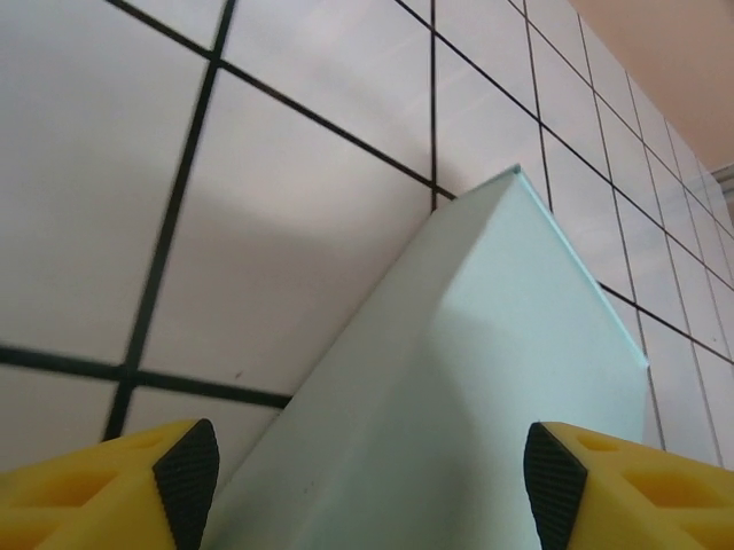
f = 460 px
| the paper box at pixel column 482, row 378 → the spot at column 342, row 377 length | 3.6 cm. |
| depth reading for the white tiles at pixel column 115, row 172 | 11.3 cm. |
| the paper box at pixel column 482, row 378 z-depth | 11.8 cm. |
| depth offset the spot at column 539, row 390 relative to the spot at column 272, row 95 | -2.1 cm. |
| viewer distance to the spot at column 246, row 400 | 11.7 cm. |
